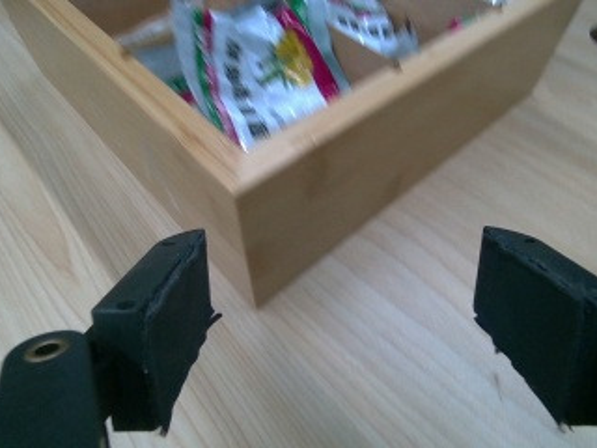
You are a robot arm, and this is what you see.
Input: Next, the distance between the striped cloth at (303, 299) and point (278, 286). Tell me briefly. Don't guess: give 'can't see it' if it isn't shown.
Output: can't see it
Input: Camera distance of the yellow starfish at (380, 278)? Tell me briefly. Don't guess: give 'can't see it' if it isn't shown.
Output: can't see it
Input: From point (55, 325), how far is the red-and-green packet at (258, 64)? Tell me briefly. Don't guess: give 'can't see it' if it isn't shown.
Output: Best guess: 134 millimetres.
